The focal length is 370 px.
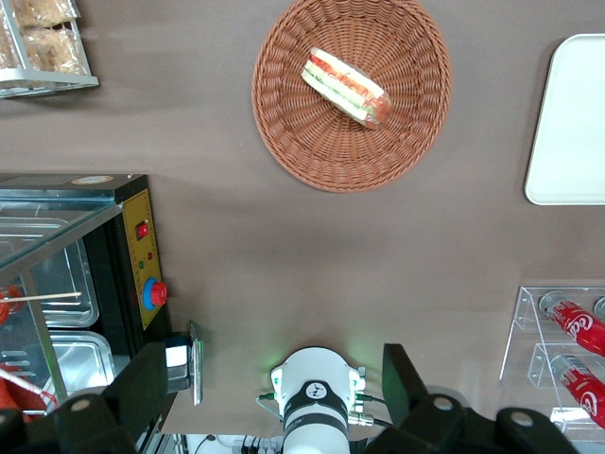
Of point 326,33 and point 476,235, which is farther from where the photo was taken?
point 476,235

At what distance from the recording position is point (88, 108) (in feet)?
2.009

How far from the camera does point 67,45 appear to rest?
21.29 inches

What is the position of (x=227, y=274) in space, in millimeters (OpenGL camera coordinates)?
(-152, -84, -718)

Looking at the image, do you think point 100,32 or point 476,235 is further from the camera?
point 476,235

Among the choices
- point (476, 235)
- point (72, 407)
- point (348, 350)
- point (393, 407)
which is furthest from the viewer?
point (348, 350)

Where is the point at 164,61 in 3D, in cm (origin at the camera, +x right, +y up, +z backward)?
(-22.4, 27.2, -58.4)

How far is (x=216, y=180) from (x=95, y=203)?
197 mm

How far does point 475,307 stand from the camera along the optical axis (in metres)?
0.727

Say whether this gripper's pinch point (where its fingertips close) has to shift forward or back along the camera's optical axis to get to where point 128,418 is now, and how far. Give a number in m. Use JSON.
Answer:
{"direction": "back", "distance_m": 0.047}

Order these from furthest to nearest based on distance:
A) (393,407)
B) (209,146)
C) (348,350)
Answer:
(348,350) > (209,146) > (393,407)

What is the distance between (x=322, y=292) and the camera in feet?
2.380

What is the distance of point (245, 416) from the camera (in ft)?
2.782

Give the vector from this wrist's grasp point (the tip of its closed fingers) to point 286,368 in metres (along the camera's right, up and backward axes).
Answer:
(-0.025, -0.224, -0.578)

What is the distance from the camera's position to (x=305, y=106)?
1.936ft

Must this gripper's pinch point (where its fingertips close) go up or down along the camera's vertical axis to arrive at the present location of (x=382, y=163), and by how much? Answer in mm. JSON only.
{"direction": "up", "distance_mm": 165}

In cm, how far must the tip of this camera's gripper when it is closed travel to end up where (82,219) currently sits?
41.7

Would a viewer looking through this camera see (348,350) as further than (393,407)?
Yes

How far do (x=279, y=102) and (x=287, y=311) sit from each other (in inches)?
15.77

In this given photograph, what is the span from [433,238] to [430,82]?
27.4cm

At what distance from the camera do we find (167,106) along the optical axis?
60.8 centimetres

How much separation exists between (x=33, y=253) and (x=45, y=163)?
373mm

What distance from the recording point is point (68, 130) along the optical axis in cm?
62.6

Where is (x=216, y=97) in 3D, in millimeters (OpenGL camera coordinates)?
(-145, 220, -601)

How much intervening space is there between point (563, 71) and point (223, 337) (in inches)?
30.35

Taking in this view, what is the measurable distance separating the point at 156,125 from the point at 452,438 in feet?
2.117

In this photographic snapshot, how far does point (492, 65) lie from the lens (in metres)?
0.572
